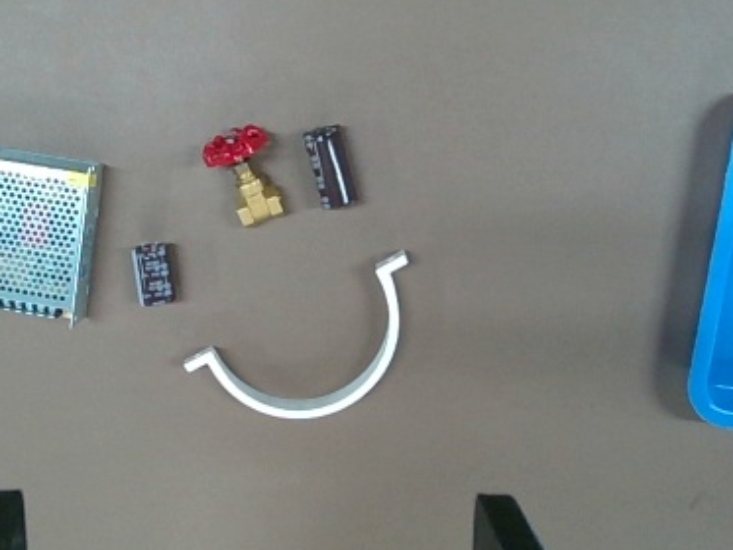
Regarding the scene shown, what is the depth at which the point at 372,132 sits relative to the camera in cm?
60.0

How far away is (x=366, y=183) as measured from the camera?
0.608 metres

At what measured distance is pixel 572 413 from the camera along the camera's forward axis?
25.72 inches

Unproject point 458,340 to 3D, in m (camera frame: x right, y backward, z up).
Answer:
(0.074, -0.637, -0.053)

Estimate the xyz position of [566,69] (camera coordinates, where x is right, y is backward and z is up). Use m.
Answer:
(0.154, -0.598, 0.159)

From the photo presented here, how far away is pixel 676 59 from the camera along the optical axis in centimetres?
60.0

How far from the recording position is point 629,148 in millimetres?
612

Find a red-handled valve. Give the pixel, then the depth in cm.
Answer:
(246, 175), 57.6 cm

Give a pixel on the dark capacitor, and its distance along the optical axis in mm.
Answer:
(331, 162), 578 mm

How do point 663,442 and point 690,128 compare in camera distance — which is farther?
point 663,442

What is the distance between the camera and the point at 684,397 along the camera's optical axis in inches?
25.79

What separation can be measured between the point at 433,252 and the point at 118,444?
0.313 metres

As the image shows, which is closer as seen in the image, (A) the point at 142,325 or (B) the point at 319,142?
(B) the point at 319,142

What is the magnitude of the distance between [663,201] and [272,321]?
1.070 feet

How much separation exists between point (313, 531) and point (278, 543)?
33 mm

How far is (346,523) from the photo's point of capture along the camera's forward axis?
26.17 inches

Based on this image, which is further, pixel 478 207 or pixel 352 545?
pixel 352 545

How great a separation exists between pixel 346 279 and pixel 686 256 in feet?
0.892

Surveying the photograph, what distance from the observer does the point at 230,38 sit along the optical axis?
58.1cm
